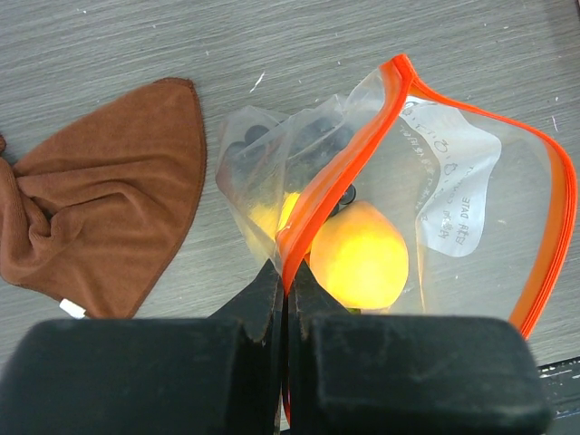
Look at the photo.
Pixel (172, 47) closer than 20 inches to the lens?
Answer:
Yes.
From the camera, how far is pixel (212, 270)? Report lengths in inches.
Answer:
Approximately 14.7 inches.
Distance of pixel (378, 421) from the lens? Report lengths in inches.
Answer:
Approximately 1.2 inches.
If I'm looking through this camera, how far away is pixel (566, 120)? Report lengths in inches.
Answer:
Approximately 14.5 inches.
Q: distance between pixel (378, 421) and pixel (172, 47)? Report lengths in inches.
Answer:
Approximately 15.1 inches.
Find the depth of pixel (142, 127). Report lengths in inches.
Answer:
Approximately 13.7 inches.
